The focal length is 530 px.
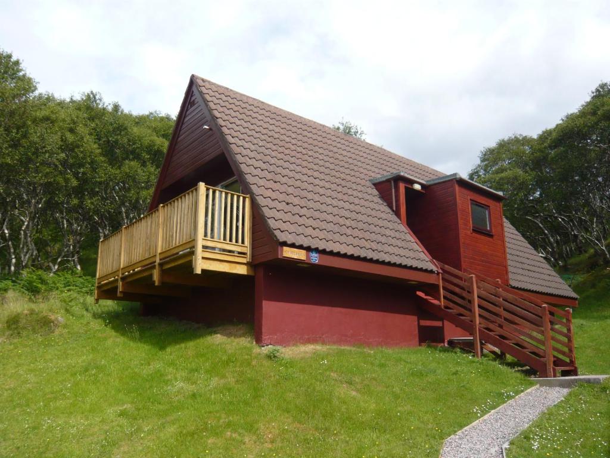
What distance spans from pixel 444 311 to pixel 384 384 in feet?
15.2

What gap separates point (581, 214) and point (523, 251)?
19656 mm

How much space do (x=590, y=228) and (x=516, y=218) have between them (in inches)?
231

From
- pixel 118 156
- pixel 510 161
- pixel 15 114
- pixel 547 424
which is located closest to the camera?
pixel 547 424

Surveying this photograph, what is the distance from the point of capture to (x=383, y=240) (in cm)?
1342

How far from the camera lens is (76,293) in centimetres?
1789

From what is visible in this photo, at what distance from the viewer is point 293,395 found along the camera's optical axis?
344 inches

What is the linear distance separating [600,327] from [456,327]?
8363mm

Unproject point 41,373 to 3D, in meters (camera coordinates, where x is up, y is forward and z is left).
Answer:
(-2.91, 10.67, 5.31)

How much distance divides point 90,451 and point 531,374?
369 inches

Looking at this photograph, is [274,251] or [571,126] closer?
[274,251]

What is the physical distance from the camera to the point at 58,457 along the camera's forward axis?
724 centimetres

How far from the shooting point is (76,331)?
13.6 metres

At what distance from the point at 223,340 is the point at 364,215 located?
498 cm

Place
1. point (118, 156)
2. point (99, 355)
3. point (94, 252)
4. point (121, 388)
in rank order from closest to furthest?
point (121, 388) < point (99, 355) < point (118, 156) < point (94, 252)

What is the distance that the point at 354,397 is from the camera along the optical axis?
28.9 ft

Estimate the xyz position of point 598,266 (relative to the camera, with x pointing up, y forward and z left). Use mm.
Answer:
(-2349, 33406, -18549)

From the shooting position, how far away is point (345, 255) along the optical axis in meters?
11.9

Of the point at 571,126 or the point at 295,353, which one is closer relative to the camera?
the point at 295,353

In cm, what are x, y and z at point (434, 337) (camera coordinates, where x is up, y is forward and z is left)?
(-303, 1484, -363)

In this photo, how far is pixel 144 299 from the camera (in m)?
15.5

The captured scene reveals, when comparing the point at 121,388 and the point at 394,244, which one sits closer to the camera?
the point at 121,388

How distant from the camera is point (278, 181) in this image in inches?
493
